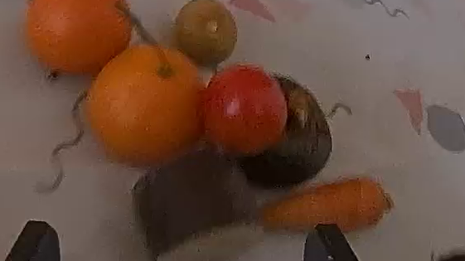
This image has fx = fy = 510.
Input: Counting pixel columns from the left edge, does the carrot come before the middle column? Answer in JSON.
Output: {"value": "no"}
Input: If only the left half of the picture were kept, would the carrot be cropped out? Answer in JSON.
Output: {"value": "yes"}
